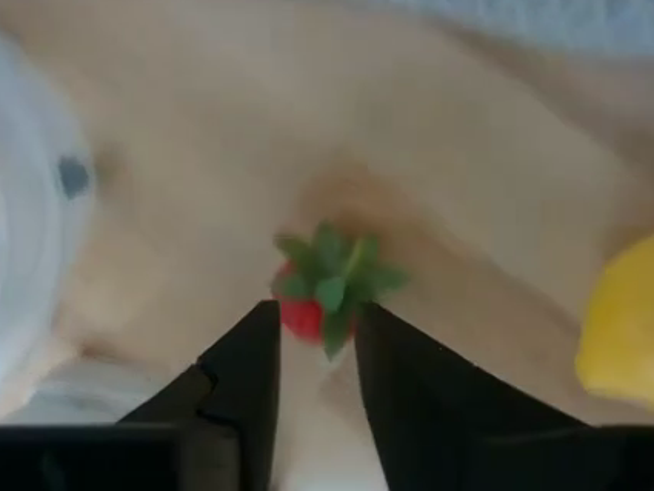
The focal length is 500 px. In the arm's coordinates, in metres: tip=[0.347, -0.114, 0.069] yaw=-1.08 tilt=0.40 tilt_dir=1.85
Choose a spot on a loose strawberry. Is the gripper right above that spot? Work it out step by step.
Loose strawberry: pixel (319, 296)
Going straight down, the gripper lands at: (369, 258)
Gap right in the image: about -0.011 m
Gap up in the image: about -0.009 m
Image right, in the arm's axes = (cos(yaw), sin(yaw)) = (cos(-1.08), sin(-1.08)) = (0.471, -0.882)
Image up, in the arm's axes = (-sin(yaw), cos(yaw)) = (0.882, 0.471)
Move = gap right * image right + gap up * image up = -0.011 * (0.471, -0.882) + (-0.009) * (0.882, 0.471) = (-0.013, 0.005) m
Goal = tip + move = (0.347, -0.114) + (-0.013, 0.005) = (0.334, -0.109) m
Distance to move = sqrt((-0.013)^2 + 0.005^2) = 0.014 m
Lined up (within 0.02 m)? 0.014 < 0.02, so yes
